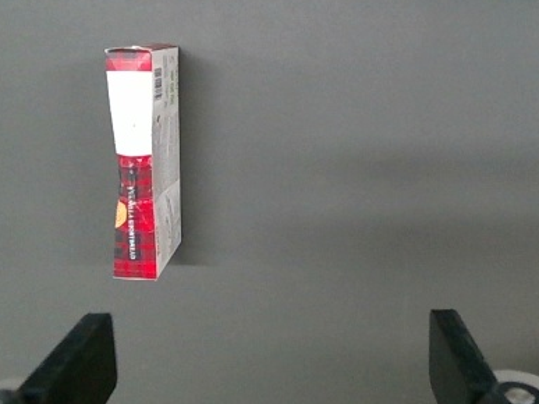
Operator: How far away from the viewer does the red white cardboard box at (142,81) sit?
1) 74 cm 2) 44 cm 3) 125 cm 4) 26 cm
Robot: 2)
